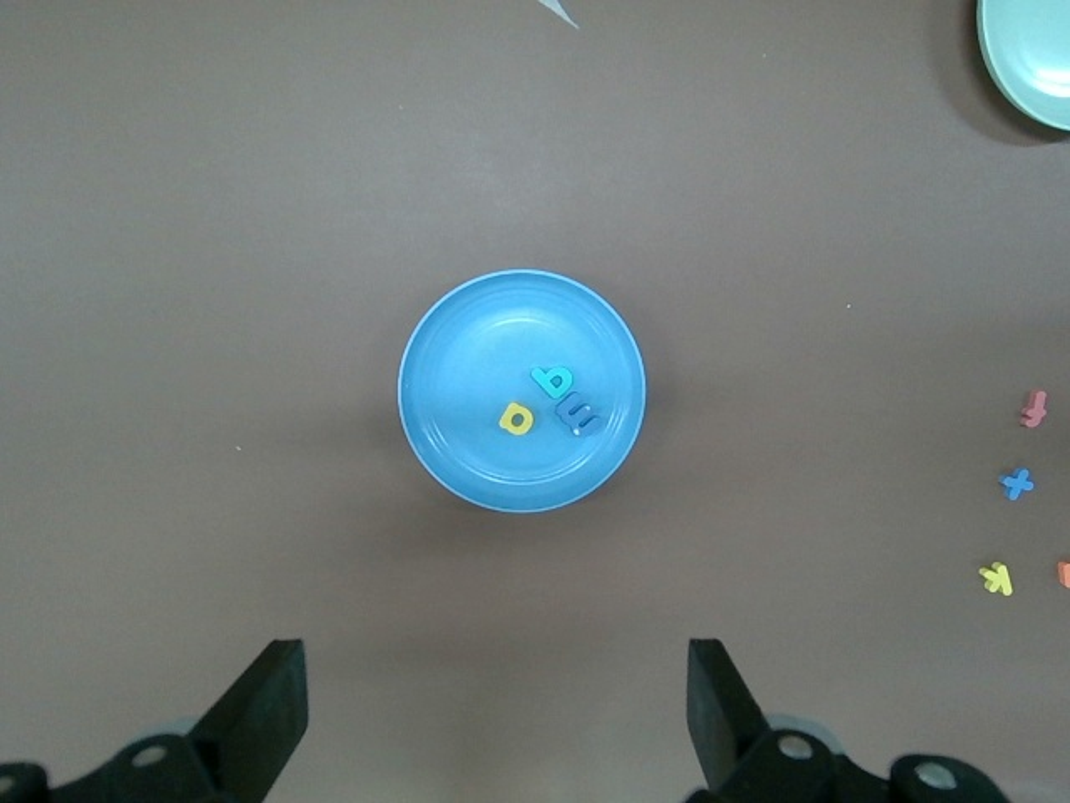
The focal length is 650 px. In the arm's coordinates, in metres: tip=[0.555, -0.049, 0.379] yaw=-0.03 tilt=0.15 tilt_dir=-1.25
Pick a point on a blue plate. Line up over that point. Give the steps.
Blue plate: at (522, 380)
Going straight down, the gripper lands at: (503, 379)
Gap right in the picture: about 0.016 m
Gap up in the picture: about -0.002 m
Picture right, in the arm's axes = (cos(yaw), sin(yaw)) = (cos(-0.03), sin(-0.03)) = (1.000, -0.030)
Picture up, in the arm's axes = (-sin(yaw), cos(yaw)) = (0.030, 1.000)
Move = gap right * picture right + gap up * picture up = 0.016 * (1.000, -0.030) + (-0.002) * (0.030, 1.000) = (0.016, -0.002) m
Goal = tip + move = (0.555, -0.049) + (0.016, -0.002) = (0.571, -0.051) m
Length of the move = sqrt(0.016^2 + (-0.002)^2) = 0.016 m
Already lined up (within 0.02 m)? 0.016 < 0.02, so yes
